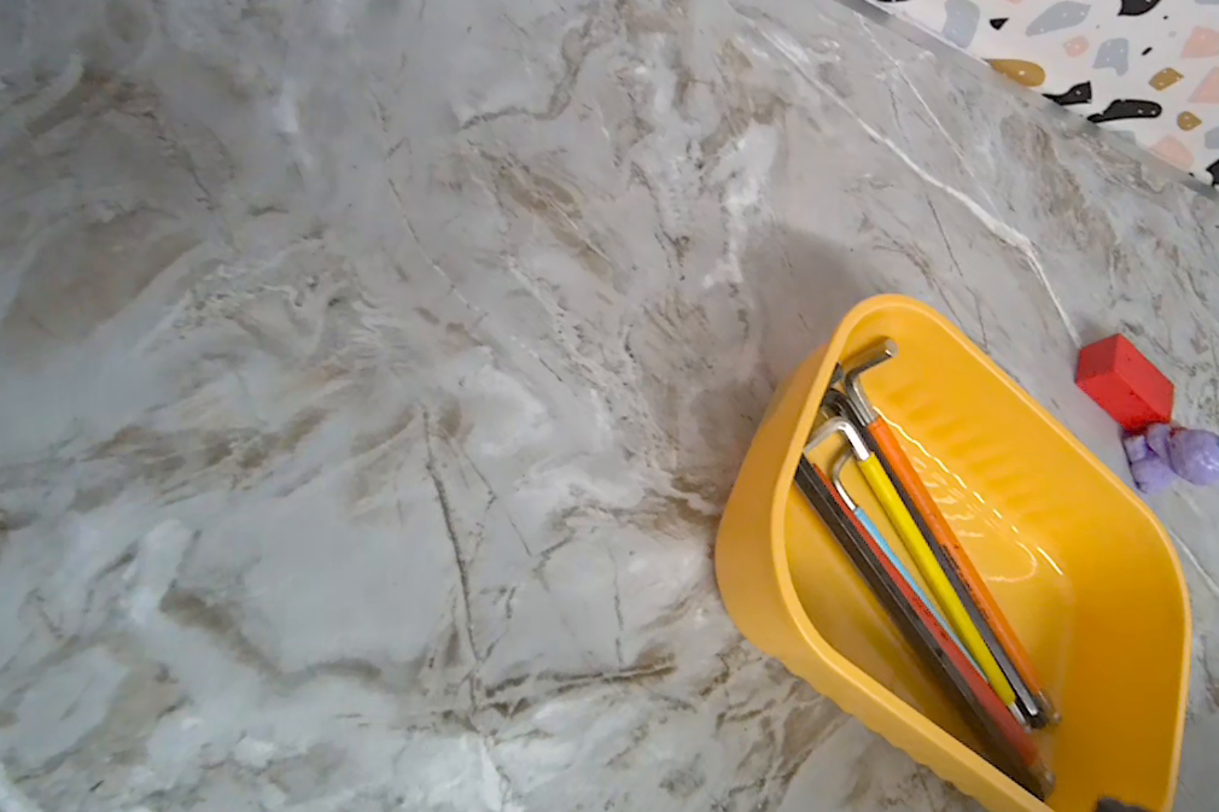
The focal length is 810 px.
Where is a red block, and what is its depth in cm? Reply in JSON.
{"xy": [1117, 378], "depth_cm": 49.8}
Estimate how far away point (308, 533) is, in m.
0.279
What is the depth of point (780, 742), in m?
0.350
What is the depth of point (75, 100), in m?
0.277
